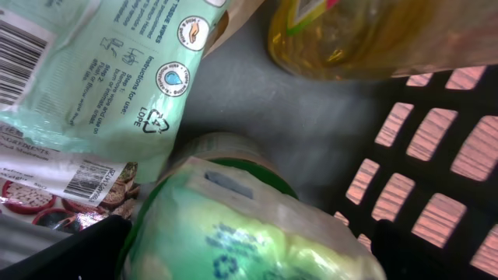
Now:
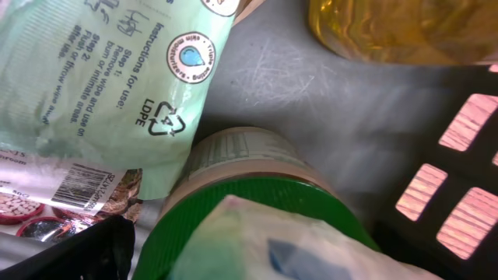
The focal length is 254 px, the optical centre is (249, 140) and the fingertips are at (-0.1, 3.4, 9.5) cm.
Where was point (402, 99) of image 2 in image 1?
[348, 108]
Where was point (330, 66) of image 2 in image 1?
[287, 83]
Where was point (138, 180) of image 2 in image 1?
[133, 176]
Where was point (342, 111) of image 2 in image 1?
[300, 119]
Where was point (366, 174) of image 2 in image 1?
[322, 171]
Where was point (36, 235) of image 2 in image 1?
[48, 224]
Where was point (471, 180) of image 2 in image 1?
[394, 167]
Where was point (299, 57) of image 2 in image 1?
[263, 76]
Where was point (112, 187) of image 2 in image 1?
[113, 181]
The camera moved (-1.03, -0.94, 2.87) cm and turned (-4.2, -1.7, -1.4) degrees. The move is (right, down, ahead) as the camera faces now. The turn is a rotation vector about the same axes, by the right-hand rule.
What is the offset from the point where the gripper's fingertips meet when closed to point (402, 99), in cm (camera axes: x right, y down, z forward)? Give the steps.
In image 1: (348, 108)
Lens distortion: small
With the camera's turn undone = (348, 108) rotated by (4.2, 1.7, 1.4) degrees = (359, 91)
Shift in x = 359 - 402 = -43 px
Pixels from centre = 359 - 249 = 110 px
Depth = (focal length · move right - pixels from centre · move ahead) / shift = (254 · (-1.03) - 110 · 2.87) / (-43) = (-261.62 - 315.7) / (-43) = -577.32 / (-43) = 13.4 cm
Right of the camera = (x - centre x) · depth / focal length = (402 - 249) · 13.4 / 254 = 8.1 cm
Down from the camera = (y - centre y) · depth / focal length = (99 - 140) · 13.4 / 254 = -2.2 cm
From the fingertips = (right, down, depth) - fingertips = (8.1, -2.2, 13.4) - (-0.1, 3.4, 9.5) = (8.2, -5.6, 3.9) cm
Between the fingers? no
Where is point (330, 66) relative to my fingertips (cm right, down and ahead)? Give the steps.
In image 1: (287, 83)
Lens distortion: small
With the camera's turn undone = (287, 83) rotated by (4.2, 1.7, 1.4) degrees = (297, 64)
Shift in x = 297 - 330 = -33 px
Pixels from centre = 297 - 249 = 48 px
Depth = (focal length · move right - pixels from centre · move ahead) / shift = (254 · (-1.03) - 48 · 2.87) / (-33) = (-261.62 - 137.76) / (-33) = -399.38 / (-33) = 12.1 cm
Right of the camera = (x - centre x) · depth / focal length = (330 - 249) · 12.1 / 254 = 3.9 cm
Down from the camera = (y - centre y) · depth / focal length = (66 - 140) · 12.1 / 254 = -3.5 cm
From the fingertips = (right, down, depth) - fingertips = (3.9, -3.5, 12.1) - (-0.1, 3.4, 9.5) = (4.0, -6.9, 2.6) cm
Between the fingers? no
